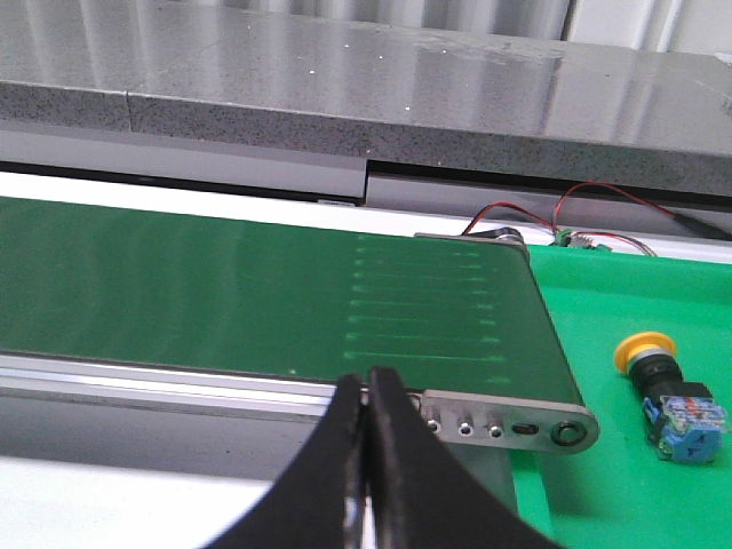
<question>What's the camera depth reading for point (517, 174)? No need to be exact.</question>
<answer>about 525 mm</answer>
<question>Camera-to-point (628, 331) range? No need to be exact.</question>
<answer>about 423 mm</answer>
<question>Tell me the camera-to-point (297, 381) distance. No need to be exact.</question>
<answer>about 265 mm</answer>
